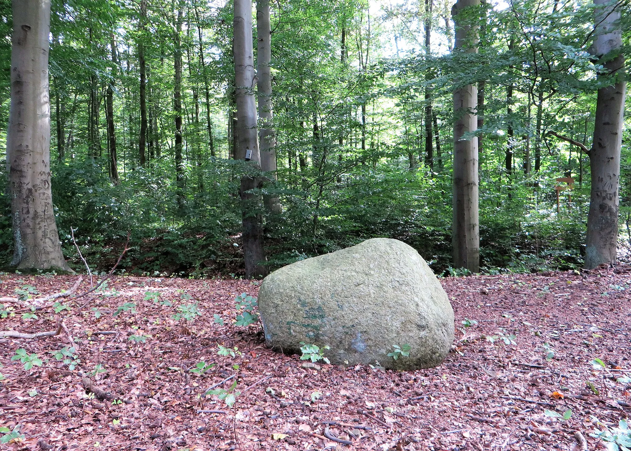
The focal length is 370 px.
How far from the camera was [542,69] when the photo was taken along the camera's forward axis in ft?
17.9

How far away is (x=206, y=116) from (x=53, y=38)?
11.3 metres

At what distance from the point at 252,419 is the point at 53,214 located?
19.7 ft

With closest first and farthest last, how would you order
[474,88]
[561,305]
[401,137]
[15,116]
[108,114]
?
[561,305]
[15,116]
[474,88]
[108,114]
[401,137]

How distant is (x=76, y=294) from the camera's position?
4.41 meters

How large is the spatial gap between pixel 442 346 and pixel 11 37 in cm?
769

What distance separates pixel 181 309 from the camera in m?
3.83

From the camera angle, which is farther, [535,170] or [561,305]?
[535,170]

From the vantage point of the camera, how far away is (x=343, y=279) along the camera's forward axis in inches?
124

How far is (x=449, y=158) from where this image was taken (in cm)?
1359

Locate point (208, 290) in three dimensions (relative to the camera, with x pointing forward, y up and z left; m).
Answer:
(5.71, -1.01, 1.67)

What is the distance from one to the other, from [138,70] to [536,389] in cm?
1873

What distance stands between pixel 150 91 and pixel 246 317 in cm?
1653

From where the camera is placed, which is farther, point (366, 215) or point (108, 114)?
point (108, 114)

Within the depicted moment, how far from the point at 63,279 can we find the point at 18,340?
302 cm

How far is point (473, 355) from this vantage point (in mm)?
3236

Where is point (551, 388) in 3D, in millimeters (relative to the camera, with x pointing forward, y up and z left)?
(2615, -1162, -1682)

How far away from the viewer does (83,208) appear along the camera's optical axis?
9.45 m

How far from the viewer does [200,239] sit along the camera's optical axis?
941cm

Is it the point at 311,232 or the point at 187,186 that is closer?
the point at 311,232

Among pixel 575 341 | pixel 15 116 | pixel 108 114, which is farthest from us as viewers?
pixel 108 114

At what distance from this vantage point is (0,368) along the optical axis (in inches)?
98.1

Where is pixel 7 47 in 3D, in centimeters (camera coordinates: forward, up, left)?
(795, 387, 669)
